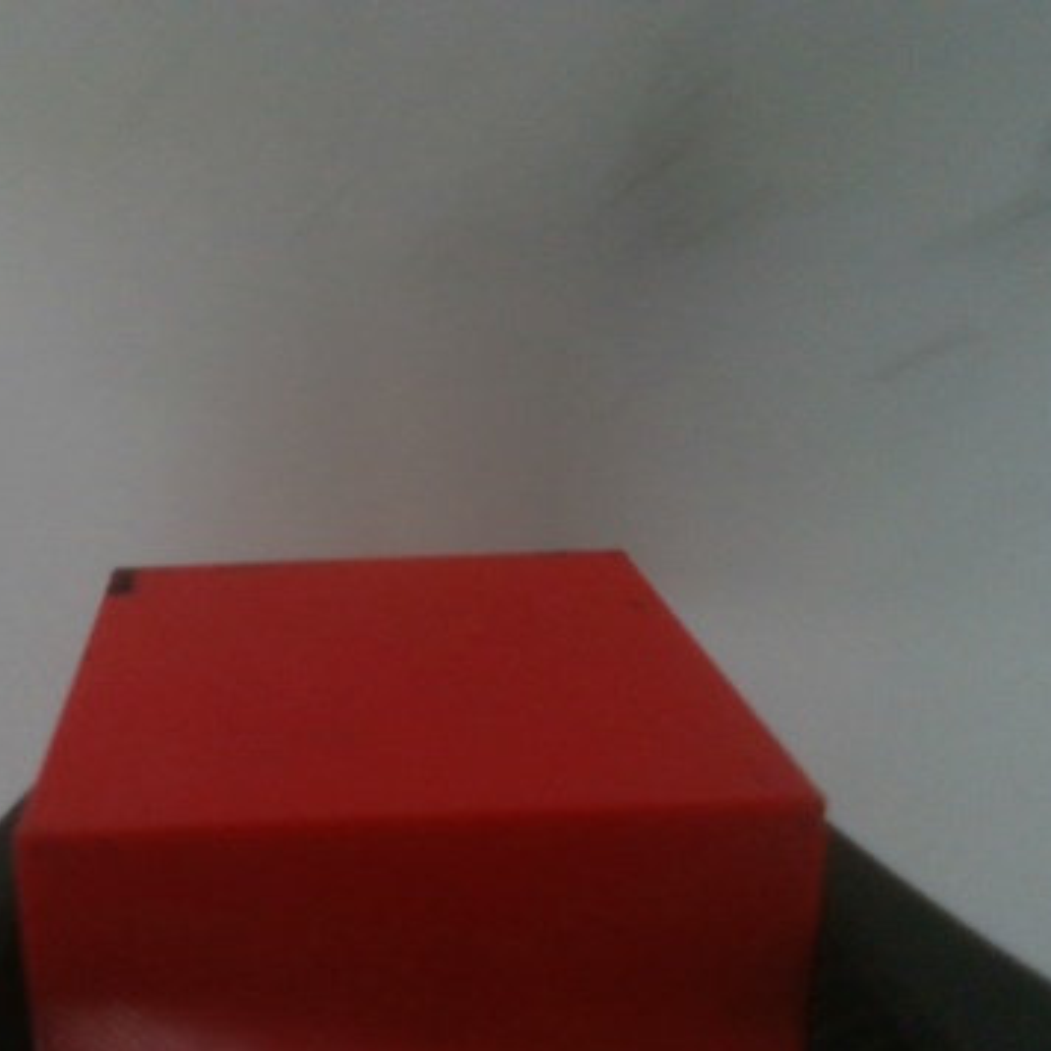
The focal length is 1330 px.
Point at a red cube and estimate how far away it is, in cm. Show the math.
Position in the image: (414, 780)
Opposite edges: (25, 807), (822, 807)
Size in the image = 822 - 25 = 797 px
Actual size ~ 5.6 cm
Depth = focal length * actual size / size in the image = 1330 * 5.6 / 797 = 9.3 cm
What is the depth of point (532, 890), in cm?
9.6
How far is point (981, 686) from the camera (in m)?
0.182
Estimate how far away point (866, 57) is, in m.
0.154
